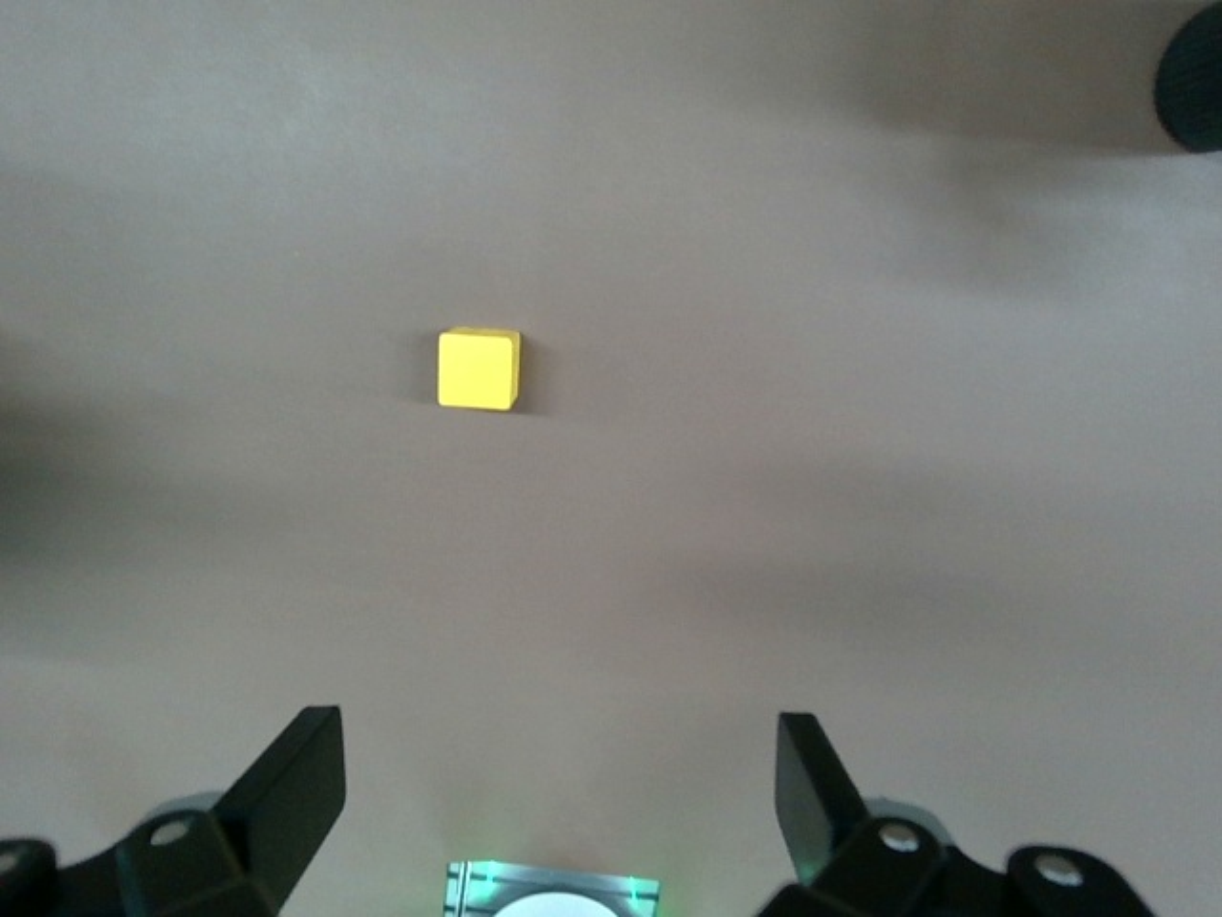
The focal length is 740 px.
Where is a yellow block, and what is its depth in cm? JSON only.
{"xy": [478, 358], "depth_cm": 49.3}
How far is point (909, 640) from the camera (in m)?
0.611
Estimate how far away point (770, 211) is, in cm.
51.9
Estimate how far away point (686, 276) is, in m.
0.531
